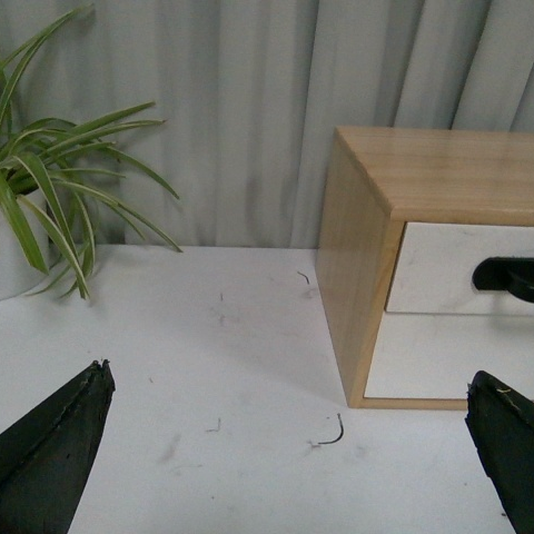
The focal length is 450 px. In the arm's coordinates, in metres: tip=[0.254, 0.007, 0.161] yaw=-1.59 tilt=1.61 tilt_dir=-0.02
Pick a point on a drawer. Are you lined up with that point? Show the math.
Drawer: at (432, 267)
Spot straight below the gripper: below the image
Error right in the image ≈ 0.140 m
Error up in the image ≈ 0.220 m
Image right, in the arm's axes = (cos(yaw), sin(yaw)) = (cos(-1.59), sin(-1.59)) = (-0.019, -1.000)
Image up, in the arm's axes = (-sin(yaw), cos(yaw)) = (1.000, -0.019)
Move = error right × image right + error up × image up = 0.140 × (-0.019, -1.000) + 0.220 × (1.000, -0.019) = (0.217, -0.144) m
Goal = tip + move = (0.254, 0.007) + (0.217, -0.144) = (0.471, -0.137) m
Length of the move = √(0.217² + (-0.144)²) = 0.260 m
Lined up (within 0.02 m)? 0.260 ≥ 0.02, so no
